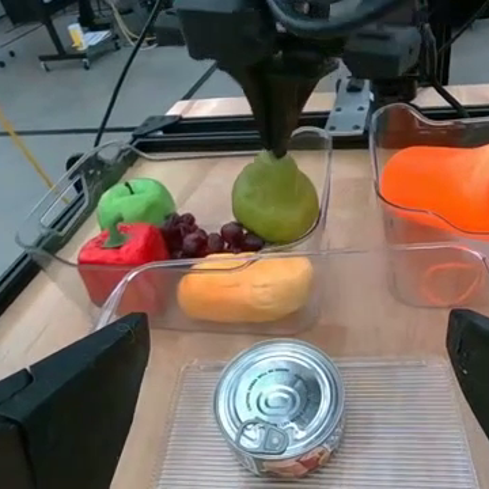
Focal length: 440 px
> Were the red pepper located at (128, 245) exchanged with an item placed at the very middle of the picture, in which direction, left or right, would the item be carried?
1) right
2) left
2)
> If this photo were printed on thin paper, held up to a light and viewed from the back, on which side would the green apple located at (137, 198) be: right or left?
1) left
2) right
2)
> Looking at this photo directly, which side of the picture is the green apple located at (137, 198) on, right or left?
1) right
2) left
2)
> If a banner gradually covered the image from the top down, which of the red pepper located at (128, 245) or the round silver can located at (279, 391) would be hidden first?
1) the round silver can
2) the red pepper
2)
